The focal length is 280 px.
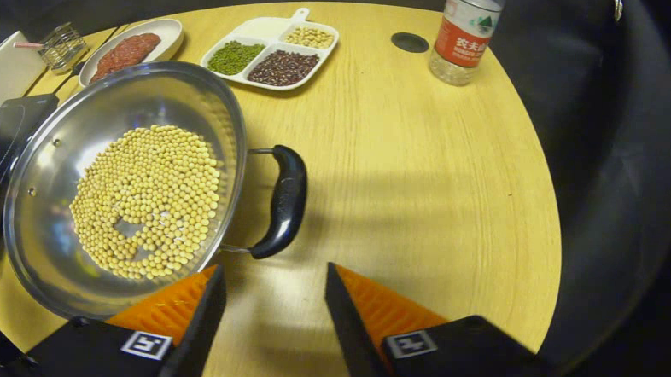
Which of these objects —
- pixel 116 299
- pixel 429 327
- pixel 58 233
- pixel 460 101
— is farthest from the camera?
pixel 460 101

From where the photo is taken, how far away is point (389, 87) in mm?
292

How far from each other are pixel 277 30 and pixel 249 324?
406mm

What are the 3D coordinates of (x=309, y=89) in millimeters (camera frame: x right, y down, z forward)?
(-26, -124, 287)

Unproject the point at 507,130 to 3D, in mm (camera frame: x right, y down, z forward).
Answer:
(206, -66, 269)

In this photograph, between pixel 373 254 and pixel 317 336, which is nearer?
pixel 317 336

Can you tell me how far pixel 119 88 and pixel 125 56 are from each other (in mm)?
180

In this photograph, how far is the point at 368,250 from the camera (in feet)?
0.69

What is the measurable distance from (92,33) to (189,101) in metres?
0.64

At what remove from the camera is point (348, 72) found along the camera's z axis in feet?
0.99

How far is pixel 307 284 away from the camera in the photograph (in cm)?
19.6

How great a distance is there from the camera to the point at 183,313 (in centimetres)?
8.7

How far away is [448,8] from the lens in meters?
0.22

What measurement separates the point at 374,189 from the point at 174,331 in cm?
19.1

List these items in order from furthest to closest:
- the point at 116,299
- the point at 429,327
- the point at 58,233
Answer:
the point at 58,233
the point at 116,299
the point at 429,327

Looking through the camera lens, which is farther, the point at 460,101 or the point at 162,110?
the point at 460,101

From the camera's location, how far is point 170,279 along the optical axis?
181 millimetres

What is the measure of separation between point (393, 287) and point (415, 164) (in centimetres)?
12.3

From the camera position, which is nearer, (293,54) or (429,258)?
(429,258)

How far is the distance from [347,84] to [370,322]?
275mm

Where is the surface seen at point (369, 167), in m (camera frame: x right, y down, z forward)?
(0.030, -0.020, 0.243)

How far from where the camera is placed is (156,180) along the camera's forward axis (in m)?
0.22

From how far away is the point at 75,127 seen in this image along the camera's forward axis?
0.650 feet
